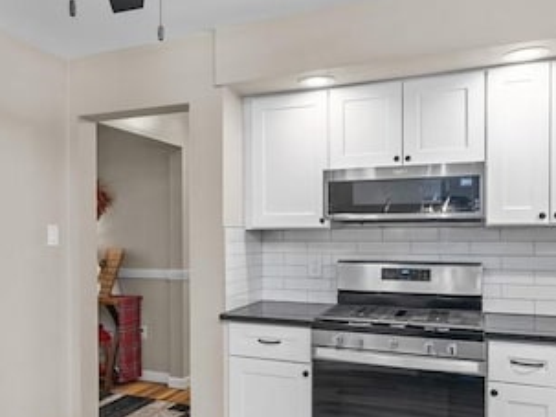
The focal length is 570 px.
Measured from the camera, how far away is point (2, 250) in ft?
9.82

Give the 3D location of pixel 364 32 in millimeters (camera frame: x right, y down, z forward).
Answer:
(389, -815, 2857)

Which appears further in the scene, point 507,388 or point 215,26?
point 215,26

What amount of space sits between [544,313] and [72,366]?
8.91ft

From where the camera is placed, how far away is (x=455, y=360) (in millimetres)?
2558

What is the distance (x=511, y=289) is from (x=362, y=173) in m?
0.98

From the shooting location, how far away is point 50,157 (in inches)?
134

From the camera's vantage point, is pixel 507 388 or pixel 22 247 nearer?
pixel 507 388

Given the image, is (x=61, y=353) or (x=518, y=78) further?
(x=61, y=353)

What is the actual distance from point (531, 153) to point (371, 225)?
813mm

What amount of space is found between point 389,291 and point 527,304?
2.23 ft

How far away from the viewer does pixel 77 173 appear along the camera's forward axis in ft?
11.6

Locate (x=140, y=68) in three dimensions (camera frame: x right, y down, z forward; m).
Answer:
(-0.81, -0.80, 3.37)

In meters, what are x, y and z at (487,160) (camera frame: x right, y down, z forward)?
(0.98, -0.21, 2.90)

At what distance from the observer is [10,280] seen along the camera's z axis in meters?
3.04

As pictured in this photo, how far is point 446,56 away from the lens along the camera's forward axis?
109 inches

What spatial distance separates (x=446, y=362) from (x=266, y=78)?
5.37 ft

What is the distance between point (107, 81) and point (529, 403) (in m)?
2.80

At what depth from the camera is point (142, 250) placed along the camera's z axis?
5227 millimetres

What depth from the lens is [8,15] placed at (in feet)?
9.47

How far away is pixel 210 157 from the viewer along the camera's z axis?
10.4 ft
